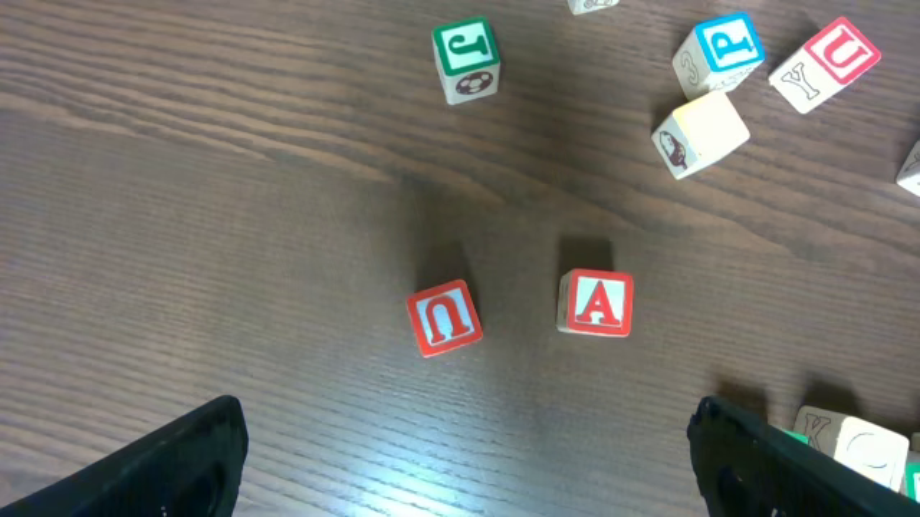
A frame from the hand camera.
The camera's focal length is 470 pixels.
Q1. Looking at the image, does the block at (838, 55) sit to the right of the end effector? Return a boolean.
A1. True

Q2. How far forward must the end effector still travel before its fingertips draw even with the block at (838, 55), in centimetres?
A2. 19.2 cm ahead.

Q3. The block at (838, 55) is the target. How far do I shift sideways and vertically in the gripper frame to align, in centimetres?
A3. Move the gripper 19.5 cm to the right and 6.2 cm up.

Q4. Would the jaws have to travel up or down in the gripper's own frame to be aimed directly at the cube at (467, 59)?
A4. In the gripper frame, the vertical direction toward the cube at (467, 59) is up.

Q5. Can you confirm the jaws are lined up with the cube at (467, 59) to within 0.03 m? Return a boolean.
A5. False

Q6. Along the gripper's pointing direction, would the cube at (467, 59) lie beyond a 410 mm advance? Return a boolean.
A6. False

